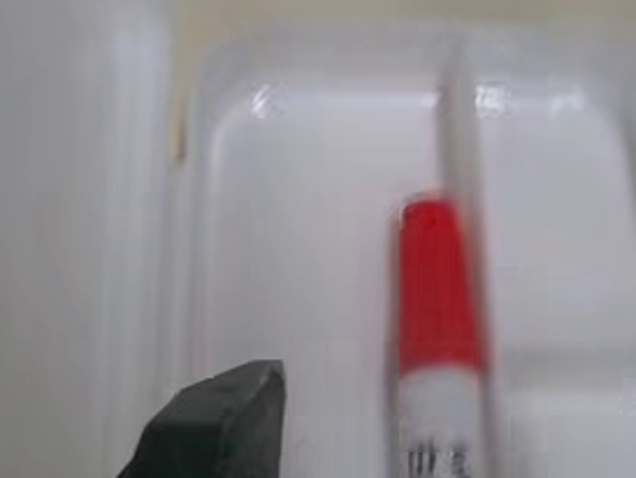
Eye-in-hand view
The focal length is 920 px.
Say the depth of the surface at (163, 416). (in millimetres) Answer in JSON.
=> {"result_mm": 82}
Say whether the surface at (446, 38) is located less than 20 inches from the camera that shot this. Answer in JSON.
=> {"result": true}
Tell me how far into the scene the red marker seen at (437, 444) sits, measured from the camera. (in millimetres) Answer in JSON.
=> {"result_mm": 138}
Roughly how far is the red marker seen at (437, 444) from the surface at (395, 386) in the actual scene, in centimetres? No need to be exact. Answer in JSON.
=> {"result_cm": 2}
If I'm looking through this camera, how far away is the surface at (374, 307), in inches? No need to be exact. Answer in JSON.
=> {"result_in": 6}
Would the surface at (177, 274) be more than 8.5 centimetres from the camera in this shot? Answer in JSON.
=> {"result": true}
